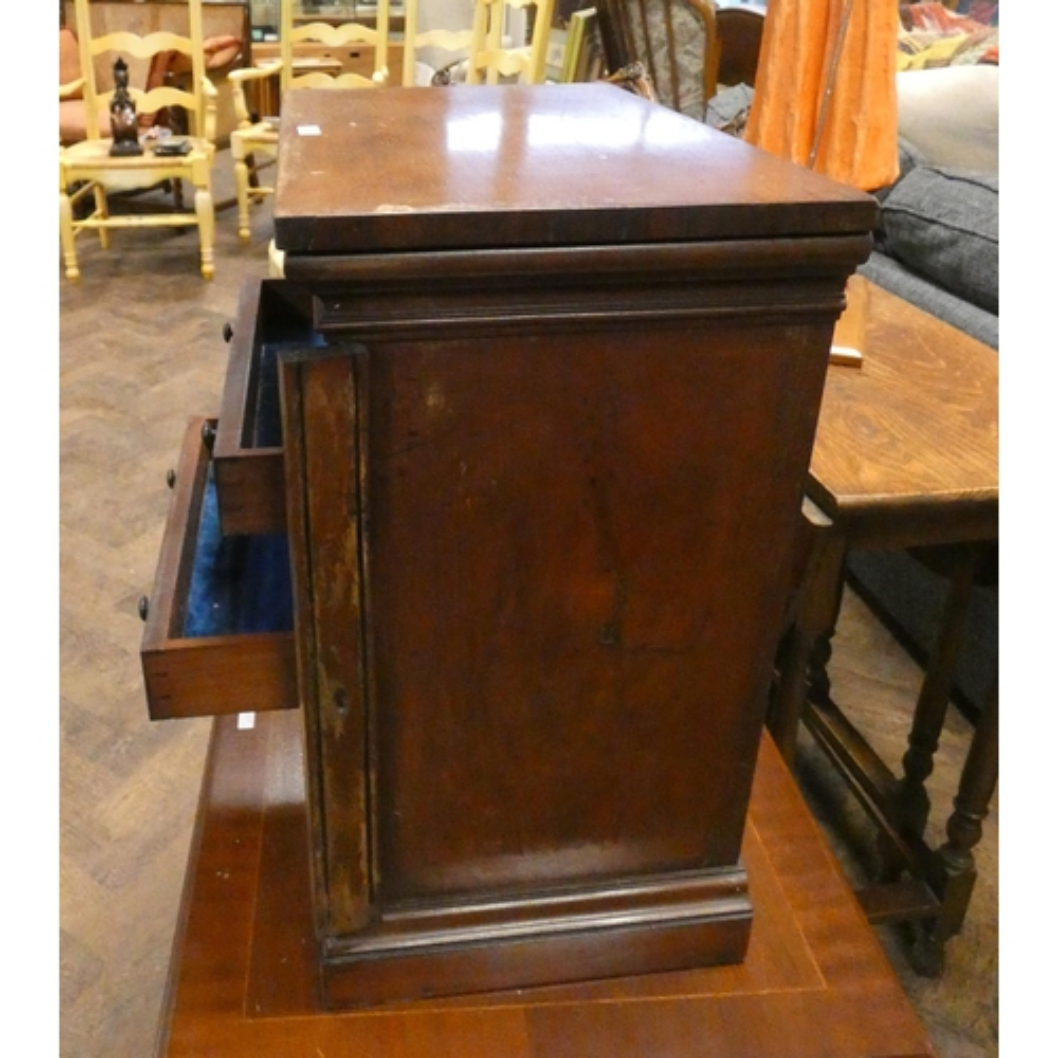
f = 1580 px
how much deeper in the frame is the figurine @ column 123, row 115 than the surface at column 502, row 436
2.82 m
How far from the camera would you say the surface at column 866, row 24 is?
1.80 m
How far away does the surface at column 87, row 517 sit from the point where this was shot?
2.89 m
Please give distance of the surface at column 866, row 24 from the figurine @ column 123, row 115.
2.76 m
